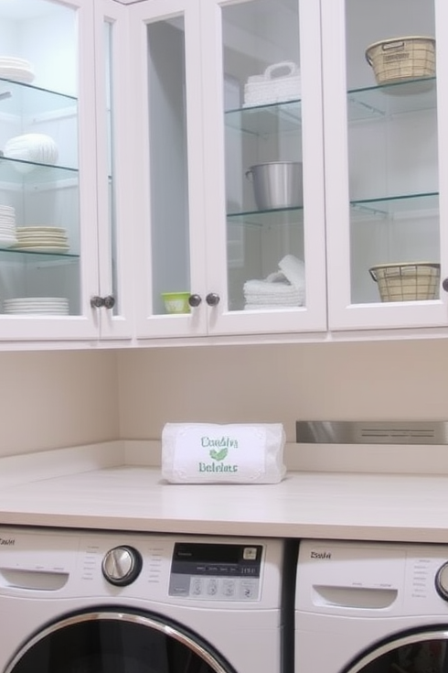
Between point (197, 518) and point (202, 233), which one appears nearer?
point (197, 518)

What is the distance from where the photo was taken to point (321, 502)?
90.6 inches

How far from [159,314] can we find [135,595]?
0.83 m

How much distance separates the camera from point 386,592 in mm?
1996

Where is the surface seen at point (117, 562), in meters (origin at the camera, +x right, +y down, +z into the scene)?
(-0.21, 0.44, 2.16)

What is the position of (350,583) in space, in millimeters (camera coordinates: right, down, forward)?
(232, 451, 2017)

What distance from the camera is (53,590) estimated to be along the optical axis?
222 cm

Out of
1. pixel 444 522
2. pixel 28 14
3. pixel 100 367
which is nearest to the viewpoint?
pixel 444 522

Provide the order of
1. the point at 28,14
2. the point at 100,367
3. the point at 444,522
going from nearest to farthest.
1. the point at 444,522
2. the point at 28,14
3. the point at 100,367

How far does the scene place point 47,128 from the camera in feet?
8.50

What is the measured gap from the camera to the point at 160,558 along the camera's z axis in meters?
2.15

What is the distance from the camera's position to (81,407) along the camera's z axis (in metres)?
3.05

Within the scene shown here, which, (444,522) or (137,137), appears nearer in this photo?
(444,522)

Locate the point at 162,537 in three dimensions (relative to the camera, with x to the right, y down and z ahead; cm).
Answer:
(-12, 40, 218)

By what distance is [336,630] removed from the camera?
79.0 inches

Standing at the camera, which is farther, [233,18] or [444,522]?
[233,18]

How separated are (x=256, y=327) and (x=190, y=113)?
0.54 m

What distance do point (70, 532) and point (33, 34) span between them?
114 centimetres

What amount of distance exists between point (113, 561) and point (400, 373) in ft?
3.18

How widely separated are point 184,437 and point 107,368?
1.91ft

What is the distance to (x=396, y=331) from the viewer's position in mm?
2466

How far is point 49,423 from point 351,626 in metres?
1.18

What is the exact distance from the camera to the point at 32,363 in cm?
285
